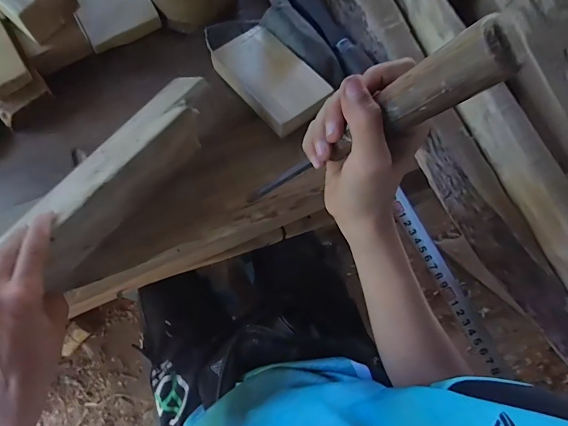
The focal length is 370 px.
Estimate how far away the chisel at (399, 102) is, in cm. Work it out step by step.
Edges: (251, 200), (510, 29)
Actual size ≈ 22.5 cm
Size in the image = √((510 − 251)² + (200 − 29)²) = 310 px
Distance from the camera = focal length × actual size ÷ size in the image = 370 × 22.5 ÷ 310 = 26.9 cm
